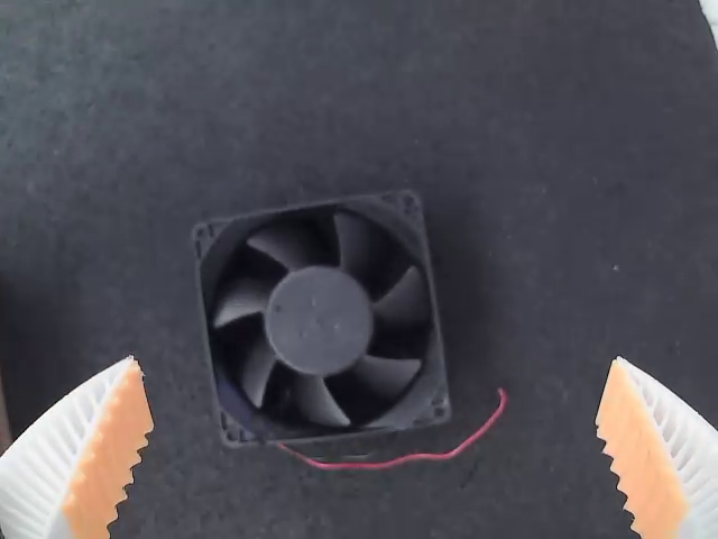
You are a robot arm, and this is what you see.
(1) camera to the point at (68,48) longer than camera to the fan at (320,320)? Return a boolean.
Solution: true
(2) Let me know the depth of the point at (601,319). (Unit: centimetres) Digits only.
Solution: 26.4
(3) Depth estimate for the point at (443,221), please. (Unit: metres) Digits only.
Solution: 0.269
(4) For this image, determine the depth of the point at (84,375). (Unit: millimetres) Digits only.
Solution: 274
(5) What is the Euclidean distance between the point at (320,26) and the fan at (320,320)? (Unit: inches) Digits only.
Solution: 5.6
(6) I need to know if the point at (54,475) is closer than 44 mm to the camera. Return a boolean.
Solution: false
